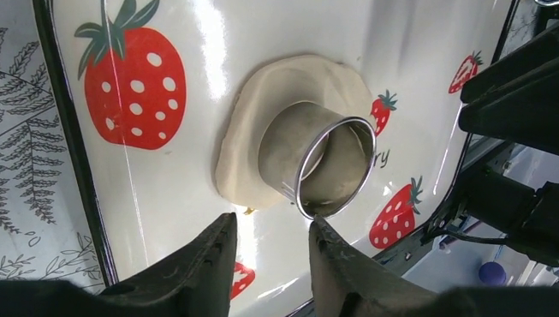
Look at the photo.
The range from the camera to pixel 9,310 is 3.2 cm.
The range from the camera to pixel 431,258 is 50.0 cm.
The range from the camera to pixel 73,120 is 13.8 cm.
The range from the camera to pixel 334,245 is 10.5 cm.
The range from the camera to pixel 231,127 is 18.6 cm.
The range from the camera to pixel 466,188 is 45.6 cm.
